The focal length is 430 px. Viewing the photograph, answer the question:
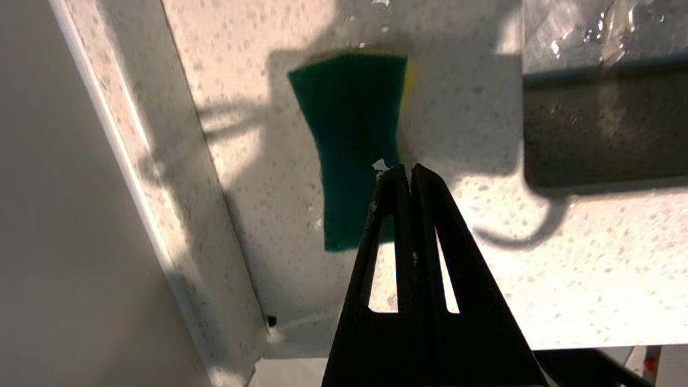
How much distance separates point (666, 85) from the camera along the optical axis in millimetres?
360

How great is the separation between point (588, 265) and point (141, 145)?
22.3 centimetres

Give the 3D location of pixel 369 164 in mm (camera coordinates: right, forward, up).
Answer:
(12, 193, 13)

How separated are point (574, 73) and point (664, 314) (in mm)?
236

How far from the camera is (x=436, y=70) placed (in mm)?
190

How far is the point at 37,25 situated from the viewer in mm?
160

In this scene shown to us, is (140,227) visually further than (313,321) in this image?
No

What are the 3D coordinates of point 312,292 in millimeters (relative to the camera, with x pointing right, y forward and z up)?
(-18, 254, -59)

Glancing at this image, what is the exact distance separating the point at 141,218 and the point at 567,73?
363 mm

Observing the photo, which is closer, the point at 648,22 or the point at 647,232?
the point at 647,232

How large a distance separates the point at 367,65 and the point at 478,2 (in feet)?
0.17

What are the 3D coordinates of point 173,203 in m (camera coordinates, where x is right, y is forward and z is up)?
(-0.076, 0.194, -0.005)

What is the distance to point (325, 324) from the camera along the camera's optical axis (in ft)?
0.86

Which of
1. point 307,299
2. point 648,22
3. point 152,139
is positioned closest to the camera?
point 152,139

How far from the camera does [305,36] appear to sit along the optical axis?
0.645 feet

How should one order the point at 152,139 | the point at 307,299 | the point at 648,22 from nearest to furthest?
the point at 152,139, the point at 307,299, the point at 648,22

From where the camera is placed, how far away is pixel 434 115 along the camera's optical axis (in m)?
0.20

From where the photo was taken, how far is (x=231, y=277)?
0.23 metres

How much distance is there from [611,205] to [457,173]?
3.03 inches

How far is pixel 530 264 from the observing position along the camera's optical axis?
0.724ft

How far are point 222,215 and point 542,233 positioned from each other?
0.17 m

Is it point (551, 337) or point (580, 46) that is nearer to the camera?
point (551, 337)

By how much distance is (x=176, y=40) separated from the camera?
8.12 inches
